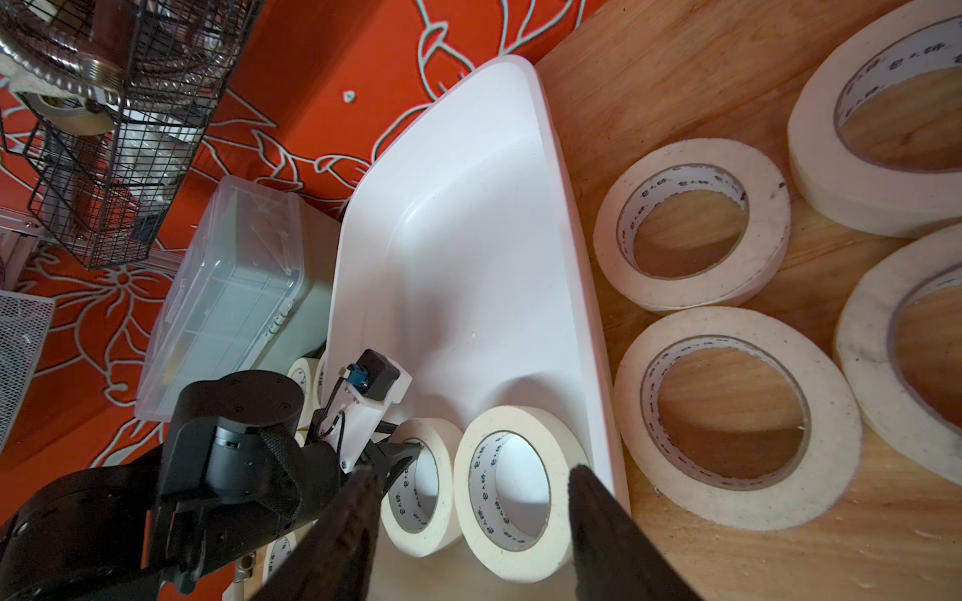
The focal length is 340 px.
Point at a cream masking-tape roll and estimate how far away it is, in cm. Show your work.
Pixel: (706, 164)
Edges: (682, 141), (700, 305)
Apparent size = sqrt((700 - 682)**2 + (305 - 141)**2) = 165 px
Actual size ~ 11.4 cm
Distance from the camera = focal length * actual size / apparent size = 340 * 11.4 / 165 = 23.5 cm
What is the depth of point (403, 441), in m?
0.358
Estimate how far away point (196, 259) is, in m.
0.485
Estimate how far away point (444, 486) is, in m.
0.312
